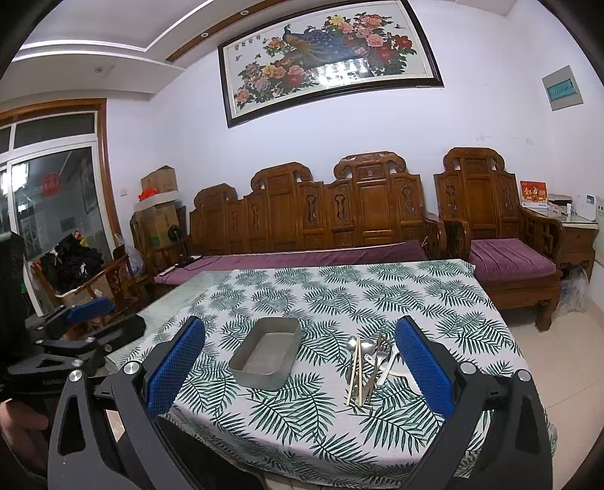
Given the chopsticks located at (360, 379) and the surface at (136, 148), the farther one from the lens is the surface at (136, 148).
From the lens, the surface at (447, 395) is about 0.06 metres away.
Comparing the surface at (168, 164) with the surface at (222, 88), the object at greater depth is the surface at (168, 164).
